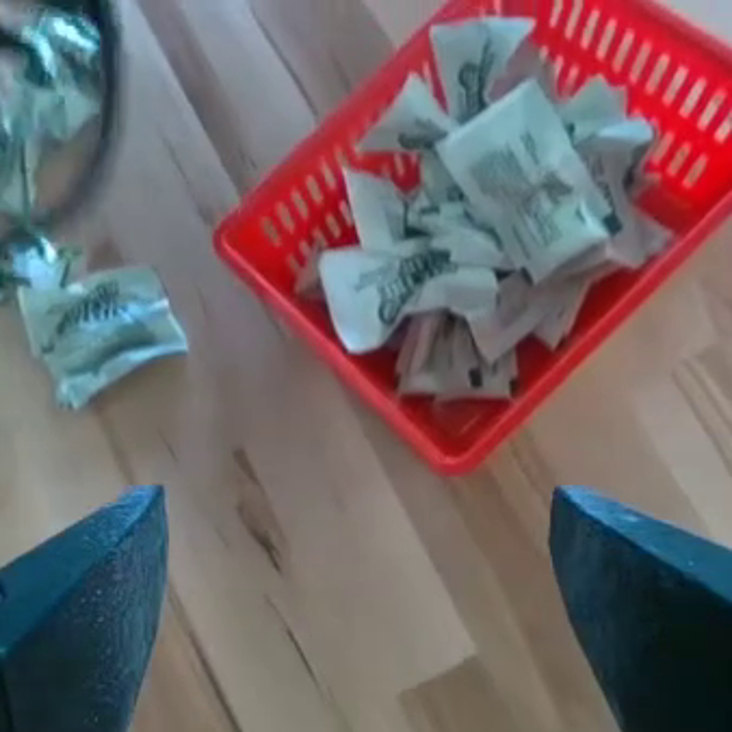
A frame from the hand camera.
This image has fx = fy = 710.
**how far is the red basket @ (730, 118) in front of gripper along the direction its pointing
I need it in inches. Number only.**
5.6

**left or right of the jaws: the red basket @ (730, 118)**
right

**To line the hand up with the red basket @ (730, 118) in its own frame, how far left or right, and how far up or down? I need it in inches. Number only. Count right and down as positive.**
[4.9, -2.3]

